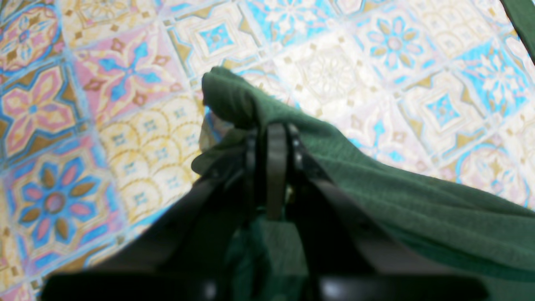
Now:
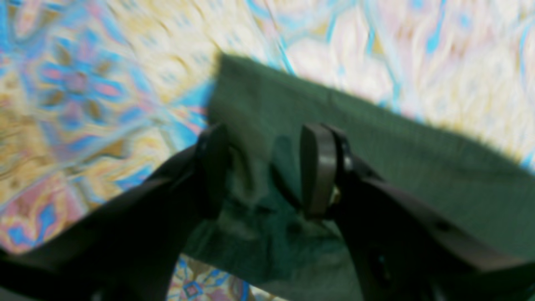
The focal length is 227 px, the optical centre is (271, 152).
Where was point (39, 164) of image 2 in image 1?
out of view
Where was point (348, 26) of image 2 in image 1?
hidden
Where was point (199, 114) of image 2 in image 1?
hidden
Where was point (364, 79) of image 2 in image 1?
hidden
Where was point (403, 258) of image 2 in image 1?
on the gripper
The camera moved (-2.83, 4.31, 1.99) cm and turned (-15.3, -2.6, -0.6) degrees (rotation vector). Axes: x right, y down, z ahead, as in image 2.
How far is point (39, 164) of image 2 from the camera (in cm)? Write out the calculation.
Match in image 1: out of view, so can't triangulate
Depth ≈ 17.5 cm
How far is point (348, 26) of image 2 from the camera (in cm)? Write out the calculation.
Match in image 1: hidden, so can't triangulate
Depth ≈ 17.6 cm
